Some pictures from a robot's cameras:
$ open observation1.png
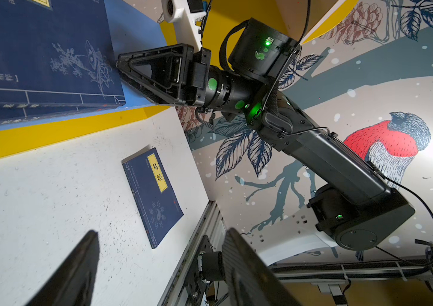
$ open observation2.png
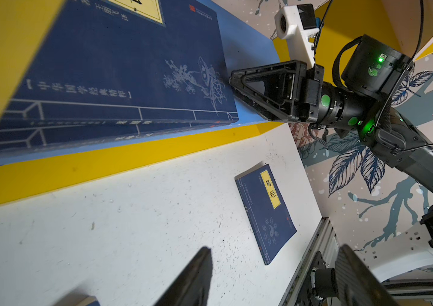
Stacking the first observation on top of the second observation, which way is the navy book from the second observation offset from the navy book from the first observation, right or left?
right

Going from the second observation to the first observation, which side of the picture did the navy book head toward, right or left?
left

